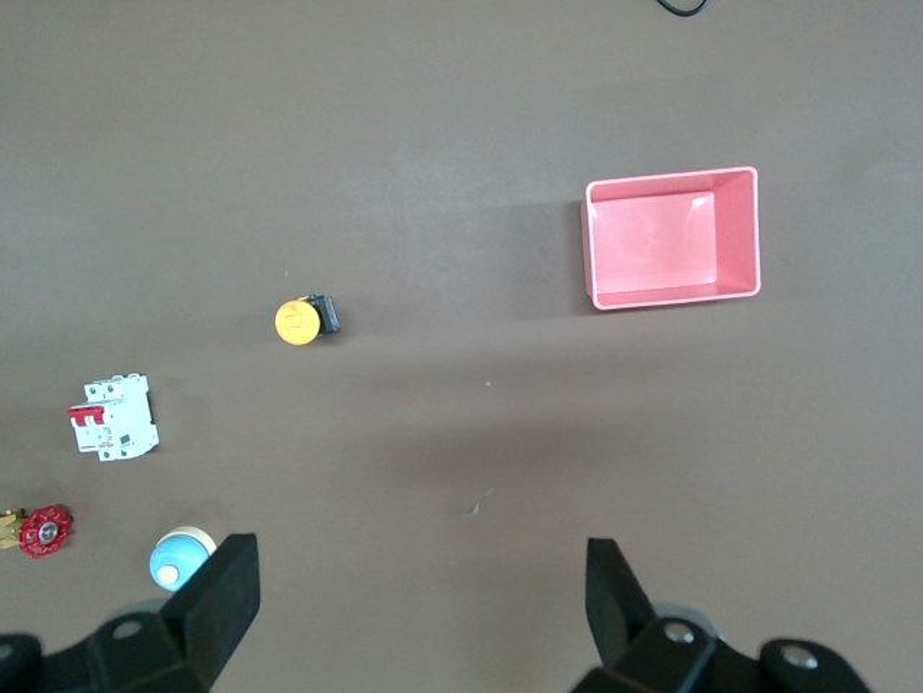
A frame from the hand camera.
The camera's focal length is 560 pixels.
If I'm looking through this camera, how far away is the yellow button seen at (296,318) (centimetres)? 48.2 centimetres.
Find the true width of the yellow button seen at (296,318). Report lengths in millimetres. 37 millimetres.
